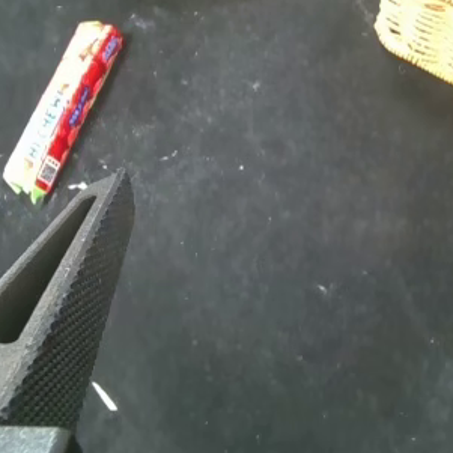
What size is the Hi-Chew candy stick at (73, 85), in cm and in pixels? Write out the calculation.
Actual size ≈ 13.0 cm
Opposite edges: (21, 191), (103, 25)
Size in pixels = √((103 - 21)² + (191 - 25)²) = 185 px
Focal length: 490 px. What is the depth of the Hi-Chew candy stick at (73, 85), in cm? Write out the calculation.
Depth = focal length · actual size / size in pixels = 490 · 13.0 / 185 = 34.4 cm
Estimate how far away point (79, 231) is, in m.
0.103
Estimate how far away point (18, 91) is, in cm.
36.6
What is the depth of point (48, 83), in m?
0.362
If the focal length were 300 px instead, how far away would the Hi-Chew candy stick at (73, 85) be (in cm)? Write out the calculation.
Depth = focal length · actual size / size in pixels = 300 · 13.0 / 185 = 21.1 cm
